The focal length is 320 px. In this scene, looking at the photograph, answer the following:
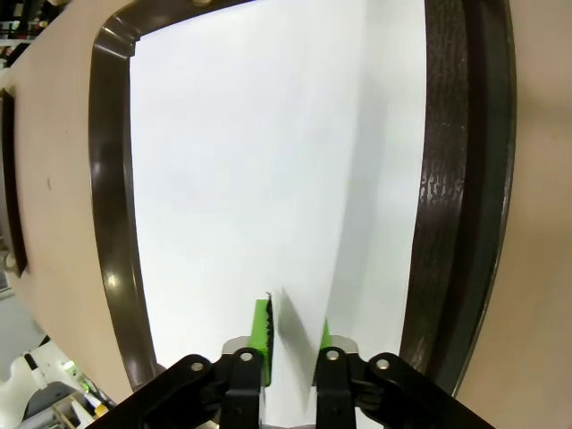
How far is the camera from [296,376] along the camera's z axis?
0.676ft

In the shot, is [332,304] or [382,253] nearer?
[382,253]

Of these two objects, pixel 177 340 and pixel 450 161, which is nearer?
pixel 450 161

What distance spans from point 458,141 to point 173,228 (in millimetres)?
195

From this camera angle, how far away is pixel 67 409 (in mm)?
2461

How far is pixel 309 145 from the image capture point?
6.50 inches

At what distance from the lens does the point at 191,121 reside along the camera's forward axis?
0.657 ft

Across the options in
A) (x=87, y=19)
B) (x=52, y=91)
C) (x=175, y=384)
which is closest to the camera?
(x=175, y=384)

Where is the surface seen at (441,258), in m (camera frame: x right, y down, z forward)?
(0.073, 0.017, 0.144)

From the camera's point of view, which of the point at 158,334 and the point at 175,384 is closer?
the point at 175,384

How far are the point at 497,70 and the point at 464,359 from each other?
0.140 m

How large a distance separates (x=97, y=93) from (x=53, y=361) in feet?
2.825

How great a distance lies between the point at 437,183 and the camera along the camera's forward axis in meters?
0.138

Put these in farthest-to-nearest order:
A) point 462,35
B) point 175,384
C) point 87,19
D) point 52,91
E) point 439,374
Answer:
point 52,91 → point 87,19 → point 439,374 → point 462,35 → point 175,384

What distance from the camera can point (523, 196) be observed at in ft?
0.395

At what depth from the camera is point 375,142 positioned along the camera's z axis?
0.487ft

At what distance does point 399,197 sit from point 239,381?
10.8 cm

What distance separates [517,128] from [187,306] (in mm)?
249

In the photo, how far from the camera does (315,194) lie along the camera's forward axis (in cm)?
17.0

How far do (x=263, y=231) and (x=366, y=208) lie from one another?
65 mm

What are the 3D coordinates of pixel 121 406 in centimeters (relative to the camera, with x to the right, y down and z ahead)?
(-4.7, 5.1, 7.1)

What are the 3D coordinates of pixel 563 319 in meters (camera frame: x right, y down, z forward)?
(0.139, 0.049, 0.117)

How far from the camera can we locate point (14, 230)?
46.9 centimetres
